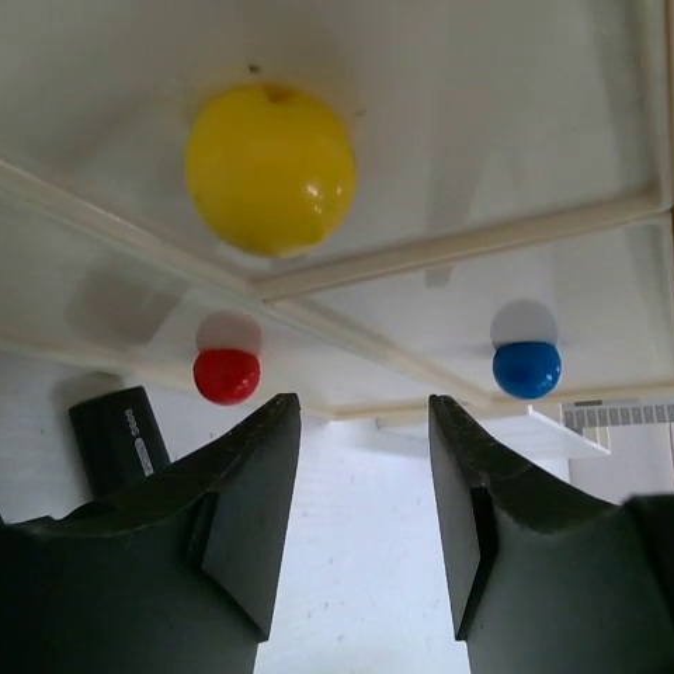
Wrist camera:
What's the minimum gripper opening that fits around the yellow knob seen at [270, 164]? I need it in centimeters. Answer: 1.9 centimeters
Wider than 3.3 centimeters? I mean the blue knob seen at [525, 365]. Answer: no
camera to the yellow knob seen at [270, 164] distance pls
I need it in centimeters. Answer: 5.8 centimeters
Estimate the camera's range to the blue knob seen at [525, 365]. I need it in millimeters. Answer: 151 millimeters
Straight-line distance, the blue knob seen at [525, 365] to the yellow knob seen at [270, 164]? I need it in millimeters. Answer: 110 millimeters
